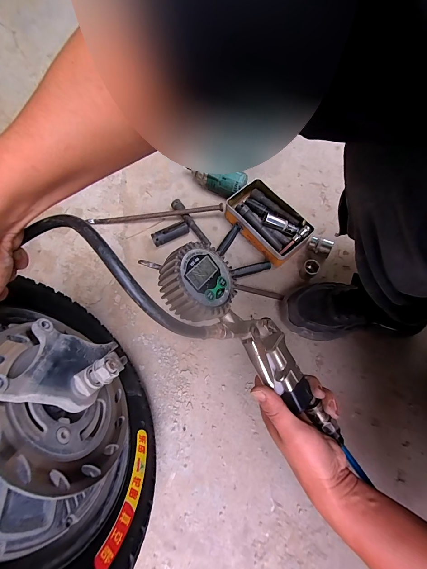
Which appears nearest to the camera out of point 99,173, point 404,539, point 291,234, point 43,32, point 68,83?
point 68,83

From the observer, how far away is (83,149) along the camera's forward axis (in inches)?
7.17

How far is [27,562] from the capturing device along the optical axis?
0.222 metres

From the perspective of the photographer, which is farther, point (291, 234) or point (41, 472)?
point (291, 234)

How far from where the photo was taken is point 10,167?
0.178 metres

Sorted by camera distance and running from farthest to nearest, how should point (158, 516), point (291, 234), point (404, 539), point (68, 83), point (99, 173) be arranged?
1. point (291, 234)
2. point (158, 516)
3. point (404, 539)
4. point (99, 173)
5. point (68, 83)

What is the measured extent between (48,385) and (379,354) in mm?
537

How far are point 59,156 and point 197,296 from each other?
14.3 cm

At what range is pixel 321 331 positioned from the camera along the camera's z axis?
481mm

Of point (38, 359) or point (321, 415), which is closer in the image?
point (38, 359)

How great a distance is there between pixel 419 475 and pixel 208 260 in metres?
0.510

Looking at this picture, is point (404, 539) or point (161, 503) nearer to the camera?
point (404, 539)

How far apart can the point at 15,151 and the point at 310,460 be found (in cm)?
33.9

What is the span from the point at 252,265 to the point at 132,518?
0.419m

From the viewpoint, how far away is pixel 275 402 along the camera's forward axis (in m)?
0.259

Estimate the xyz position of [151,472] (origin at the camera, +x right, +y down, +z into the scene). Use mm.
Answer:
(-84, 254, 366)

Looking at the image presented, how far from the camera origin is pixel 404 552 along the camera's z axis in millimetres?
226

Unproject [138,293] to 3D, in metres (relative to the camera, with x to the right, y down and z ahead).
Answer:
(-0.055, 0.007, 0.201)

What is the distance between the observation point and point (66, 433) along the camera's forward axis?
262 millimetres

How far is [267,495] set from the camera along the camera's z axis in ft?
1.411

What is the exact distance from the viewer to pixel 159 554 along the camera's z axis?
0.404m

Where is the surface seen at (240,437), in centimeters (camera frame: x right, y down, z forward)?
(4.6, 25.8, 46.0)

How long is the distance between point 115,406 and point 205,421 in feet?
0.629
